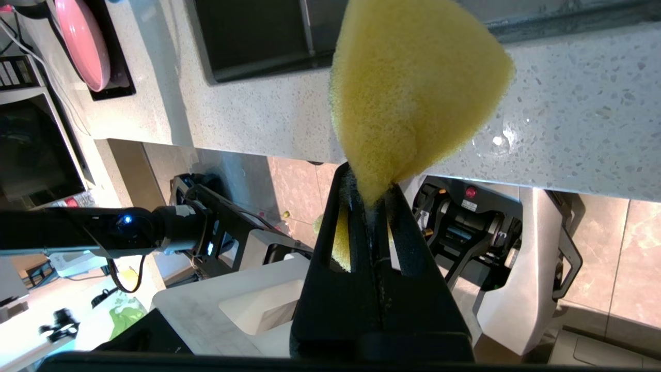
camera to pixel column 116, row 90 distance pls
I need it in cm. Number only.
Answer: 73
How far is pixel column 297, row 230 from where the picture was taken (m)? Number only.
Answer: 2.00
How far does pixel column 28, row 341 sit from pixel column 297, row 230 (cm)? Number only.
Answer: 231
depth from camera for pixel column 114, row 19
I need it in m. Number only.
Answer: 0.62
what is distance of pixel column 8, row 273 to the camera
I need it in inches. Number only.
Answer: 53
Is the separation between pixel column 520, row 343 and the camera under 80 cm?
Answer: no
